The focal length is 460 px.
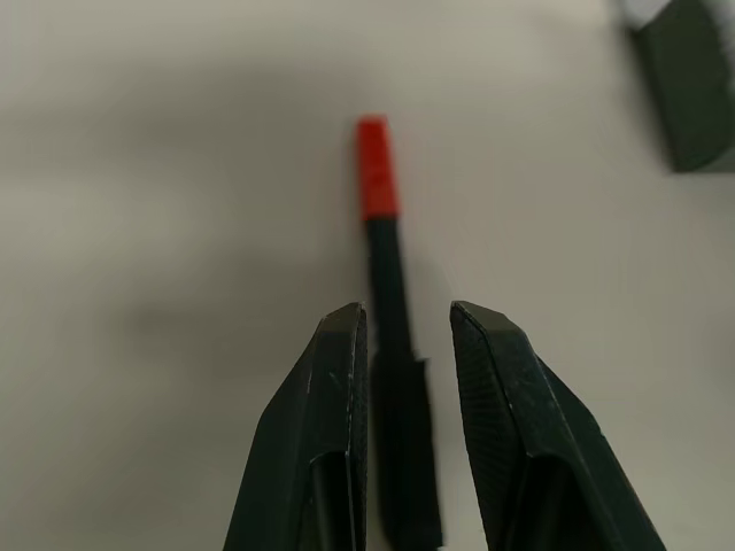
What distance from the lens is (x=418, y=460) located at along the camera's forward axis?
0.103 m

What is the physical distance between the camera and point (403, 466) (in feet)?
0.336

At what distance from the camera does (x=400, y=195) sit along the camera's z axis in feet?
0.430

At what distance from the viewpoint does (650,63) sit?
0.160m

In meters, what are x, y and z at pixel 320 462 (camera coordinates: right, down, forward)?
(-0.006, 0.024, 0.059)

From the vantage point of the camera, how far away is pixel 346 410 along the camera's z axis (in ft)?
0.207

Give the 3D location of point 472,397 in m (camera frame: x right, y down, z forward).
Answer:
(0.019, 0.021, 0.081)

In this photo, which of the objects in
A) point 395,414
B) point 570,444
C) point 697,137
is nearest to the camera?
point 570,444

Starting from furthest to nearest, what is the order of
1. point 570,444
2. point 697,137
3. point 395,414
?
1. point 697,137
2. point 395,414
3. point 570,444

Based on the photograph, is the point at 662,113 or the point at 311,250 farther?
the point at 662,113

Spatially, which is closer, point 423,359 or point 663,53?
point 423,359

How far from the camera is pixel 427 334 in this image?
0.119 meters

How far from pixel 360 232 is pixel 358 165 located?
20mm

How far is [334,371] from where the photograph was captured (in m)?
0.070

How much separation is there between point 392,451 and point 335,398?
4.6 centimetres

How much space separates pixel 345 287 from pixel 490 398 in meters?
0.059

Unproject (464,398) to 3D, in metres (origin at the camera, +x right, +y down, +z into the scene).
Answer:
(0.019, 0.024, 0.089)

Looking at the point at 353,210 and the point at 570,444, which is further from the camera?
the point at 353,210

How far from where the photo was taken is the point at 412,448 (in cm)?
10.4

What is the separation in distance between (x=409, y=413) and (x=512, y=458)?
0.153 feet

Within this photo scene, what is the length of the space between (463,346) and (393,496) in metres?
0.040

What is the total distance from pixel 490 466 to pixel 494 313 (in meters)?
0.028

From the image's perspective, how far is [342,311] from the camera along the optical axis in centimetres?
9.0
